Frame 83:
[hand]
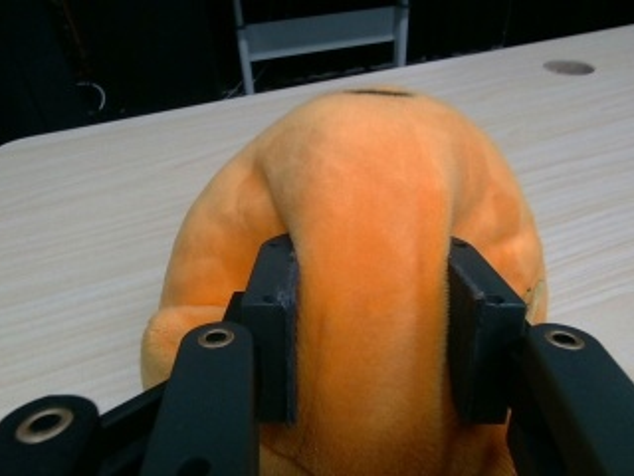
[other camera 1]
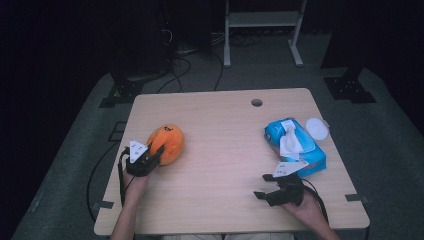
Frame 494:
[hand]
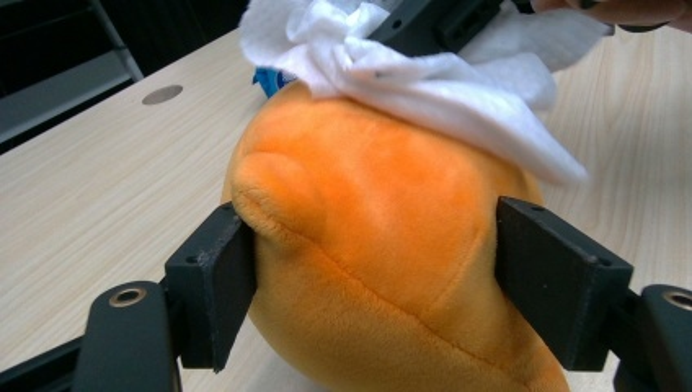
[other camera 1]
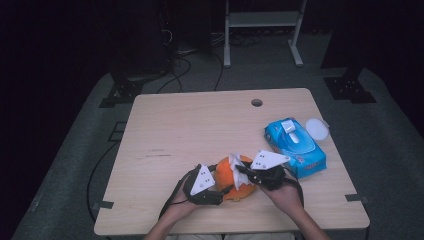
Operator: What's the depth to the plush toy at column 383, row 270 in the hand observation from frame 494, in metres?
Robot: 0.076 m.
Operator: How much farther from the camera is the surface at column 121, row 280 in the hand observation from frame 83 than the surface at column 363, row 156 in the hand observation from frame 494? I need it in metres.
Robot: 0.153 m.
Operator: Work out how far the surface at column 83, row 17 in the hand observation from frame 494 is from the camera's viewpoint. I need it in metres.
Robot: 1.567 m.
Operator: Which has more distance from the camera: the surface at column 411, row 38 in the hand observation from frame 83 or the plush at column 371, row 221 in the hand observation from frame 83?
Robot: The surface at column 411, row 38 in the hand observation from frame 83.
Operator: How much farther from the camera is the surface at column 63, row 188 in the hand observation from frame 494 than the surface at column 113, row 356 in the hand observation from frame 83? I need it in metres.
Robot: 0.109 m.
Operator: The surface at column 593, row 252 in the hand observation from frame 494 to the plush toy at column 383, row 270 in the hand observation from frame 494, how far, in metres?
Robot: 0.040 m.
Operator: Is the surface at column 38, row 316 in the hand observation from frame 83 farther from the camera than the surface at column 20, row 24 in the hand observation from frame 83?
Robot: No.
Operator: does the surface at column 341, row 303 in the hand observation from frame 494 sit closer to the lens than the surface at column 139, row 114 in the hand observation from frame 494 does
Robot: Yes.
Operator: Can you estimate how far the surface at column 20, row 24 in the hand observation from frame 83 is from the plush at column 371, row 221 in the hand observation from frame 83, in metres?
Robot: 1.519 m.
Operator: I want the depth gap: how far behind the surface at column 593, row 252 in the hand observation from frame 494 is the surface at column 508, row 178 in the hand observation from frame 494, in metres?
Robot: 0.027 m.
